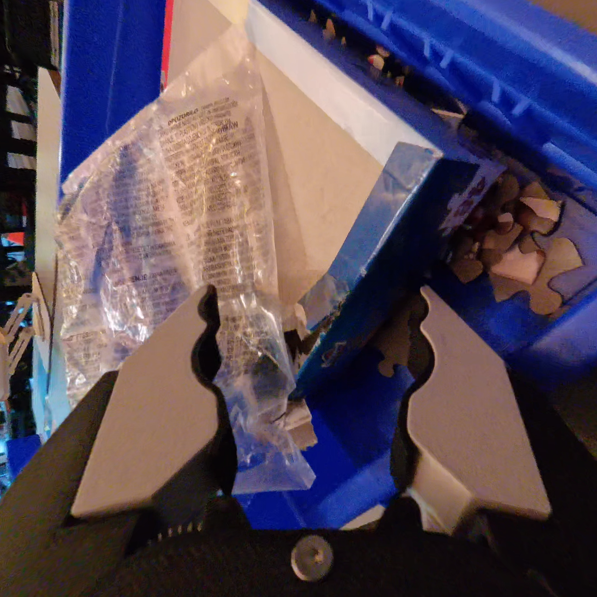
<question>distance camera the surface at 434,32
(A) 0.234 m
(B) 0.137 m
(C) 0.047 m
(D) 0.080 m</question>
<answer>D</answer>
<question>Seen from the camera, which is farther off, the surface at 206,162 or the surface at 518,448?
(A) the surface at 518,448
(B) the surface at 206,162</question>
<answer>B</answer>
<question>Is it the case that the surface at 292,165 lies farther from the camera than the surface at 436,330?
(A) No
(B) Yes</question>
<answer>B</answer>
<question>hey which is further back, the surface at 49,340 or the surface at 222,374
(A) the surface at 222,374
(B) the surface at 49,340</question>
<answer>B</answer>
